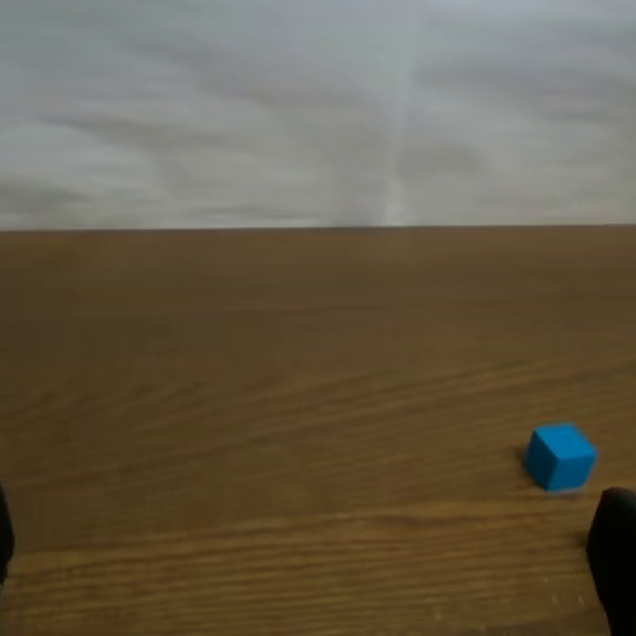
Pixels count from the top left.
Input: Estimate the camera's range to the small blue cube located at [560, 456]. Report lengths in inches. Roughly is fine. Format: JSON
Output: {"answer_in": 13}
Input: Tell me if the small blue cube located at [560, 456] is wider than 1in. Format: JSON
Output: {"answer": true}
